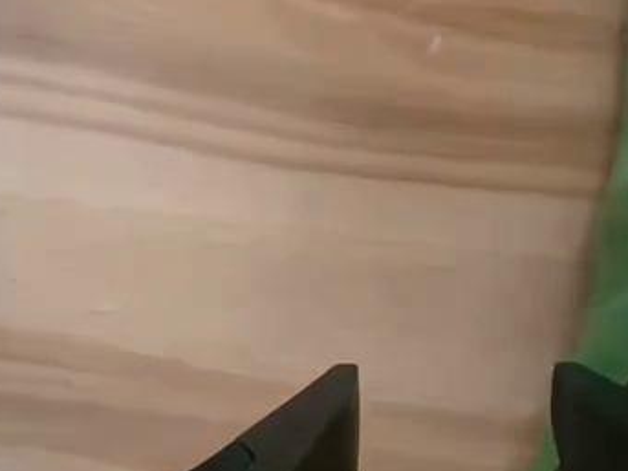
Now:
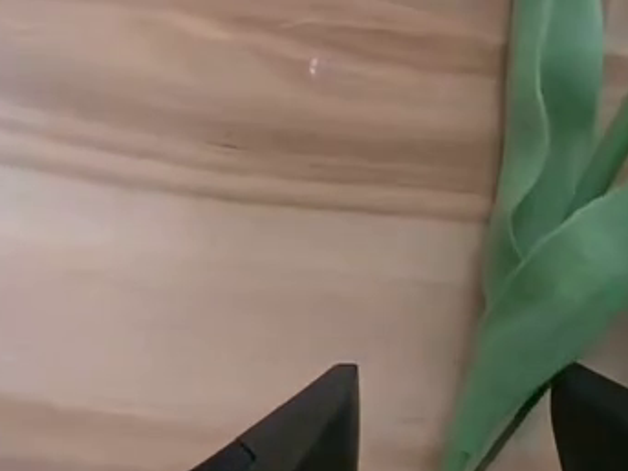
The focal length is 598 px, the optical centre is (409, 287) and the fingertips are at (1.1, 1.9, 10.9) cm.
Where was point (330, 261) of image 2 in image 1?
[439, 235]
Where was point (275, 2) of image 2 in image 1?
out of view
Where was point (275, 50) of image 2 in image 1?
[398, 30]
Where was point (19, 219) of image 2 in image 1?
[154, 191]
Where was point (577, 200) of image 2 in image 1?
out of view
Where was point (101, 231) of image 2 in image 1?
[228, 204]
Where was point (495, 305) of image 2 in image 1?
[606, 279]
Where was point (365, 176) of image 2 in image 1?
[478, 152]
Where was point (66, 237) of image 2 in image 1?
[195, 208]
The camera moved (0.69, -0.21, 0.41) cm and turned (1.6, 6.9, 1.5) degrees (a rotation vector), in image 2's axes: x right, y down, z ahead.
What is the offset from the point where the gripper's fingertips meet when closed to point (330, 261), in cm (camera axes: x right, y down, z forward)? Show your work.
In image 1: (439, 235)
Lens distortion: small
Without the rotation = (439, 235) rotated by (-1.6, -6.9, -1.5) degrees = (366, 252)
Shift in x = 366 - 330 = 36 px
Pixels from centre = 366 - 409 = -43 px
Depth = (focal length * move right - pixels from centre * move ahead) / shift = (598 * 0.69 - (-43) * 0.41) / 36 = (412.62 - (-17.63)) / 36 = 430.25 / 36 = 12.0 cm
Right of the camera = (x - centre x) * depth / focal length = (330 - 409) * 12.0 / 598 = -1.6 cm
Down from the camera = (y - centre y) * depth / focal length = (261 - 287) * 12.0 / 598 = -0.5 cm
From the fingertips = (right, down, depth) - fingertips = (-1.6, -0.5, 12.0) - (1.1, 1.9, 10.9) = (-2.7, -2.4, 1.1) cm
Between the fingers? no
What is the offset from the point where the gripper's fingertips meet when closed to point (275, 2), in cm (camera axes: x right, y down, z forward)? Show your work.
In image 1: out of view, so can't triangulate
Estimated depth: about 10.2 cm
Right of the camera = (x - centre x) * depth / focal length = (275 - 409) * 10.2 / 598 = -2.3 cm
Down from the camera = (y - centre y) * depth / focal length = (2 - 287) * 10.2 / 598 = -4.9 cm
From the fingertips = (right, down, depth) - fingertips = (-2.3, -4.9, 10.2) - (1.1, 1.9, 10.9) = (-3.4, -6.8, -0.7) cm
Between the fingers? no
